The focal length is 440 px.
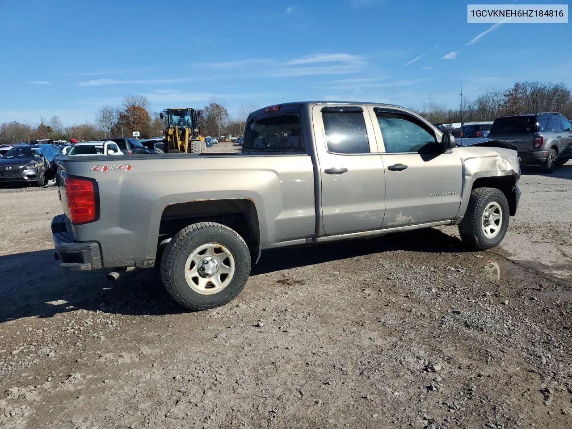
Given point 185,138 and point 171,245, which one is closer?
point 171,245

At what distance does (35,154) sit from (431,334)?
58.2 ft

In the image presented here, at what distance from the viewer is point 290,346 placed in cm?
343

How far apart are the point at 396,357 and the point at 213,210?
7.17ft

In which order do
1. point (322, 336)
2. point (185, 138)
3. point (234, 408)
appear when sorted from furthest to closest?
point (185, 138) → point (322, 336) → point (234, 408)

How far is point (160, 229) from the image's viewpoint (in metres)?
4.36

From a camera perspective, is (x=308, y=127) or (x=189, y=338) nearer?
(x=189, y=338)

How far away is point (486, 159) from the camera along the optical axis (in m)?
5.74

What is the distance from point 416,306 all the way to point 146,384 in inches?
97.4

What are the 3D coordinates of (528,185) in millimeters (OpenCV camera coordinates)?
(6832, -823, 12281)

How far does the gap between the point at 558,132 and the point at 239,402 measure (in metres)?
16.1

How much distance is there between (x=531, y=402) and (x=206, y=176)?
2989mm

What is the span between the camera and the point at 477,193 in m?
5.75

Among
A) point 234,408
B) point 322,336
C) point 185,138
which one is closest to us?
point 234,408

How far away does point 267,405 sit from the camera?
8.86 ft

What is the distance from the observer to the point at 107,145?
15.9 metres

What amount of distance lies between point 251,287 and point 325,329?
1328mm

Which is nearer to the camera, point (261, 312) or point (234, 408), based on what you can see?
point (234, 408)

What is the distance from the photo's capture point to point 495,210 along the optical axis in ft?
19.5

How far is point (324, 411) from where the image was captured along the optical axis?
262 cm

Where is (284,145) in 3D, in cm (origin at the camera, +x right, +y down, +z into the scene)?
(-2, -81, 515)

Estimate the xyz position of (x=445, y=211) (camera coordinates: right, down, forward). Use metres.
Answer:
(1.99, -0.04, 5.46)

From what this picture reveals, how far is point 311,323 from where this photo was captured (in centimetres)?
383
